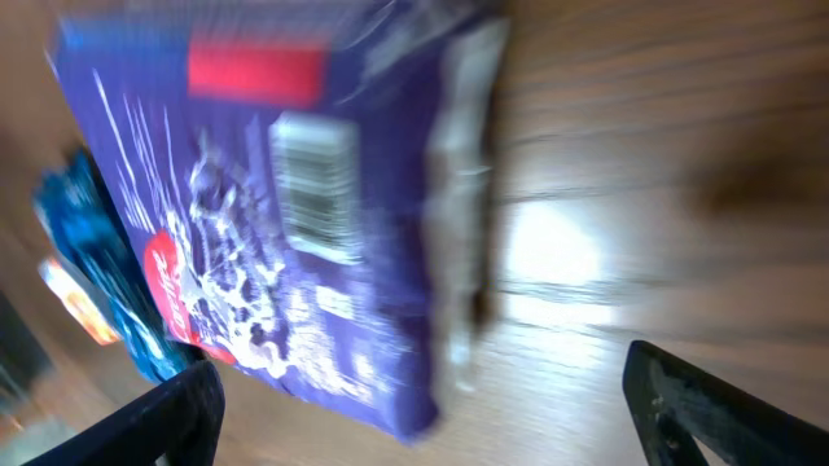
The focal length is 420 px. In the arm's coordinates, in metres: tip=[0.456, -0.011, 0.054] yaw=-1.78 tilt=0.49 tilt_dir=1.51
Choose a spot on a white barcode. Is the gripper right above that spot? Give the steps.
White barcode: at (317, 181)
Going straight down, the gripper lands at: (499, 253)
Error right in the image: about -0.030 m
Error up in the image: about 0.039 m
Image right, in the arm's axes = (cos(yaw), sin(yaw)) = (cos(-1.78), sin(-1.78)) = (-0.208, -0.978)
Image up, in the arm's axes = (-sin(yaw), cos(yaw)) = (0.978, -0.208)
Move = error right * image right + error up * image up = -0.030 * (-0.208, -0.978) + 0.039 * (0.978, -0.208) = (0.044, 0.021) m
Target = tip + move = (0.456, -0.011) + (0.044, 0.021) = (0.500, 0.010) m
Length of the move = sqrt(0.044^2 + 0.021^2) = 0.049 m
Lined up (within 0.02 m)? 0.049 >= 0.02, so no
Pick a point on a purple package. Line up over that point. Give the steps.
Purple package: at (259, 233)
Going straight down, the gripper lands at: (499, 253)
Error right in the image: about -0.051 m
Error up in the image: about 0.020 m
Image right, in the arm's axes = (cos(yaw), sin(yaw)) = (cos(-1.78), sin(-1.78)) = (-0.208, -0.978)
Image up, in the arm's axes = (-sin(yaw), cos(yaw)) = (0.978, -0.208)
Move = error right * image right + error up * image up = -0.051 * (-0.208, -0.978) + 0.020 * (0.978, -0.208) = (0.030, 0.046) m
Target = tip + move = (0.456, -0.011) + (0.030, 0.046) = (0.486, 0.035) m
Length of the move = sqrt(0.030^2 + 0.046^2) = 0.055 m
Already lined up (within 0.02 m)? 0.055 >= 0.02, so no
